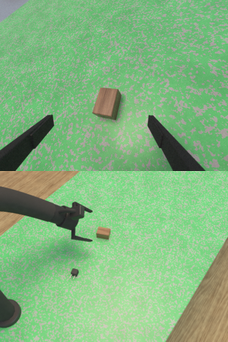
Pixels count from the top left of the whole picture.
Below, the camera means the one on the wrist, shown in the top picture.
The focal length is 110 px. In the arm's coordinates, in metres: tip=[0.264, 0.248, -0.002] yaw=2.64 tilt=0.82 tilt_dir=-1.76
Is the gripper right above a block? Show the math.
Block: pixel (107, 103)
Where the gripper would land if it went straight down: (117, 128)
Error right in the image ≈ -0.009 m
Error up in the image ≈ 0.036 m
Image right, in the arm's axes = (cos(yaw), sin(yaw)) = (cos(2.64), sin(2.64)) = (-0.877, 0.481)
Image up, in the arm's axes = (-sin(yaw), cos(yaw)) = (-0.481, -0.877)
Move = error right × image right + error up × image up = -0.009 × (-0.877, 0.481) + 0.036 × (-0.481, -0.877) = (-0.009, -0.036) m
Target = tip + move = (0.264, 0.248) + (-0.009, -0.036) = (0.255, 0.212) m
Length of the move = √((-0.009)² + (-0.036)²) = 0.037 m
Lined up (within 0.02 m)? 0.037 ≥ 0.02, so no
